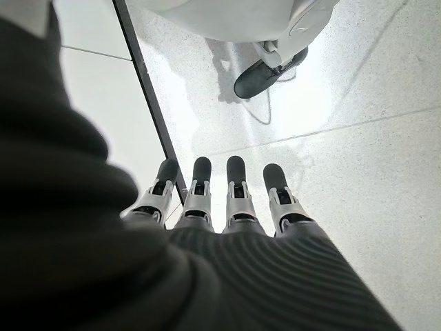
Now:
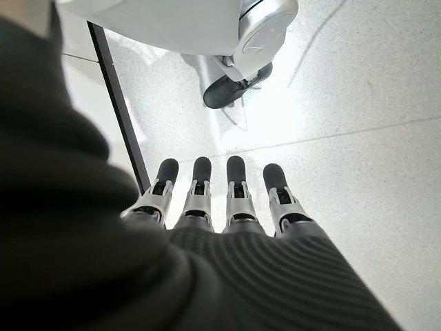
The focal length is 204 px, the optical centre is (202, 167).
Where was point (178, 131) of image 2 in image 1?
[209, 123]
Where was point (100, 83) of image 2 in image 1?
[134, 81]
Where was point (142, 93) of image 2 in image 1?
[173, 88]
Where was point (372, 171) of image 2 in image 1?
[424, 157]
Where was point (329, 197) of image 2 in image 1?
[374, 187]
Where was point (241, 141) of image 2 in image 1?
[274, 130]
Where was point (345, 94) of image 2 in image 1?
[392, 73]
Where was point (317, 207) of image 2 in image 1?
[360, 198]
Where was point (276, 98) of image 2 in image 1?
[313, 83]
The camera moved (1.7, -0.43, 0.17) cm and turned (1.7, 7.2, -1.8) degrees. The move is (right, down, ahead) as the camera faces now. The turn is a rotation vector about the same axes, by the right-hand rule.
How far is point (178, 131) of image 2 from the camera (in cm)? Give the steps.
In image 1: (209, 123)
Lens distortion: small
With the camera's turn undone = (209, 123) rotated by (-1.7, -7.2, 1.8) degrees = (185, 129)
Disparity in x = 185 - 178 = 7 px, too small to triangulate
Depth ≈ 57.8 cm
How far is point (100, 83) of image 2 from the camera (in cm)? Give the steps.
In image 1: (134, 81)
Lens distortion: small
With the camera's turn undone = (134, 81) rotated by (-1.7, -7.2, 1.8) degrees = (108, 81)
Disparity in x = 108 - 100 = 8 px, too small to triangulate
Depth ≈ 46.6 cm
